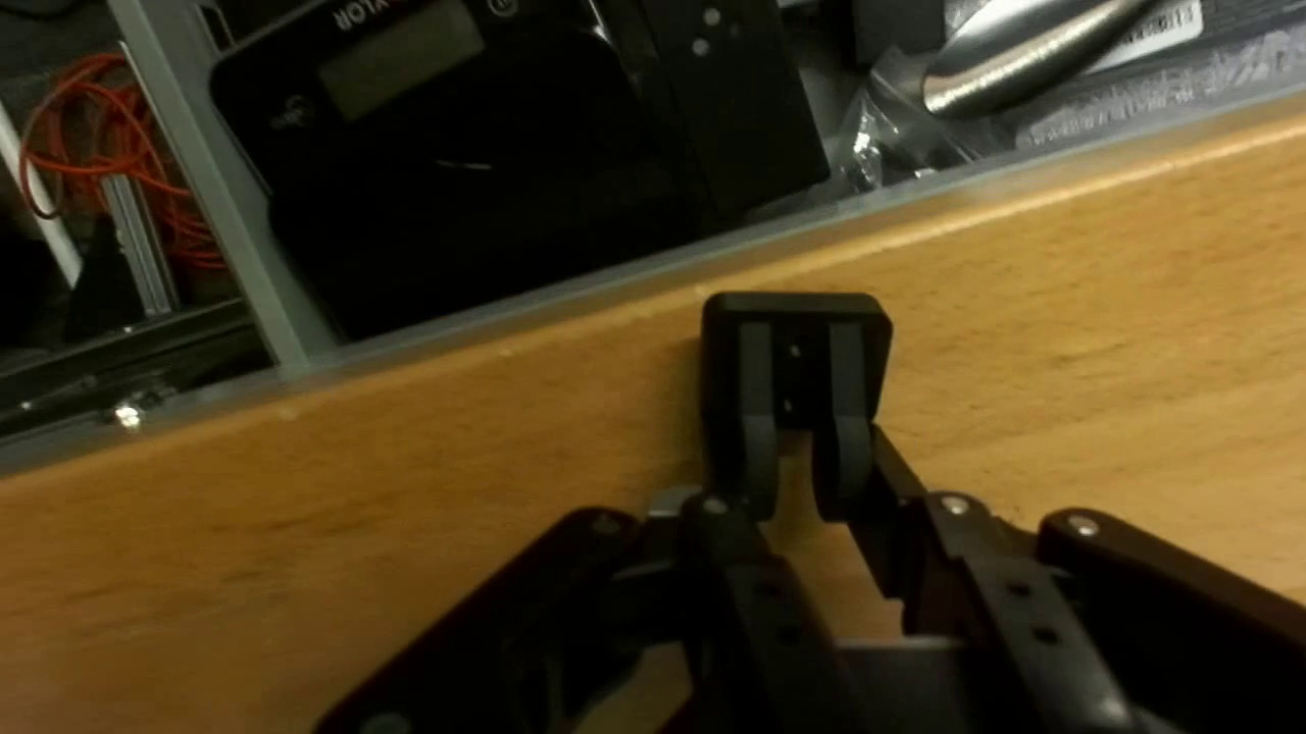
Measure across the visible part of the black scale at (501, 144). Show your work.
Physical size ~ 20.1 cm
Opposite edges: (269, 192), (782, 38)
Size in the image = sqrt((782 - 269)**2 + (192 - 38)**2) = 536 px
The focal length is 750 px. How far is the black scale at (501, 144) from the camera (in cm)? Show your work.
Depth = focal length * physical size / size in the image = 750 * 20.1 / 536 = 28.1 cm
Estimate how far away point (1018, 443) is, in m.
0.186
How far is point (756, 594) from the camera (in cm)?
9.6
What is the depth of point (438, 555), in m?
0.212
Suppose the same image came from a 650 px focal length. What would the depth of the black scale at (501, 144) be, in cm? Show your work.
Depth = focal length * physical size / size in the image = 650 * 20.1 / 536 = 24.4 cm
